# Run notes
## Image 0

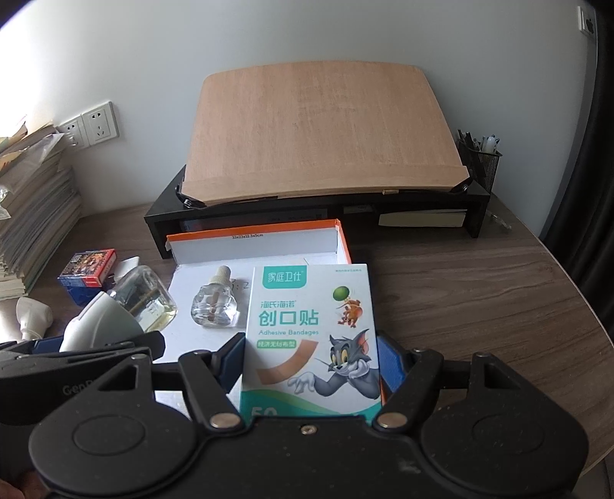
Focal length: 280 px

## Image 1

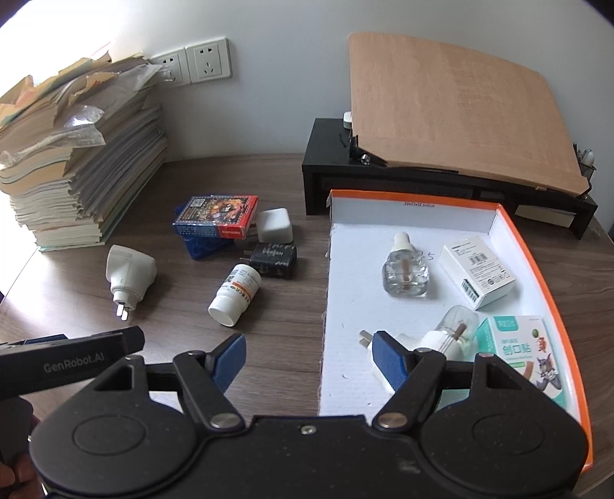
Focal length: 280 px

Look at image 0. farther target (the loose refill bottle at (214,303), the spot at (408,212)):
The spot at (408,212)
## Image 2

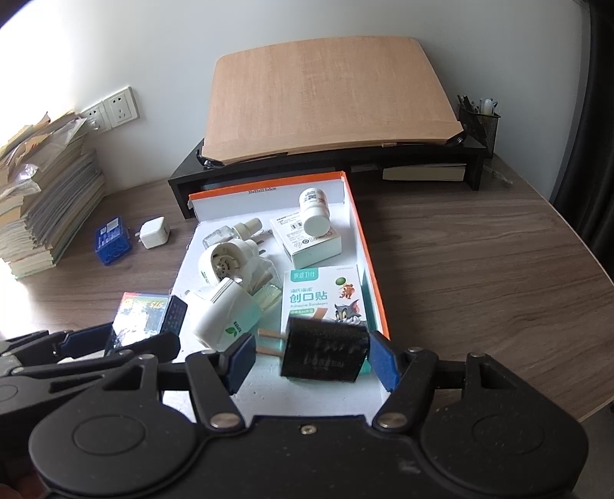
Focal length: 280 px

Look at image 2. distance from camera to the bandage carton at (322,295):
0.243 metres
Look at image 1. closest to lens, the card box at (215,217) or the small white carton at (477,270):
The small white carton
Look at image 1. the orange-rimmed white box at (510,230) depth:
0.281 metres
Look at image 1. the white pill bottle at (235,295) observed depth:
0.255 metres
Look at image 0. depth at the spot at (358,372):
0.118 metres
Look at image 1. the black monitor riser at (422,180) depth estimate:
0.316 metres
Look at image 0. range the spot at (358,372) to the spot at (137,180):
0.606 metres
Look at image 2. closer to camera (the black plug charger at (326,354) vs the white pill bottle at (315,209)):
The black plug charger
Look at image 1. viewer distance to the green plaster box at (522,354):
0.186 metres
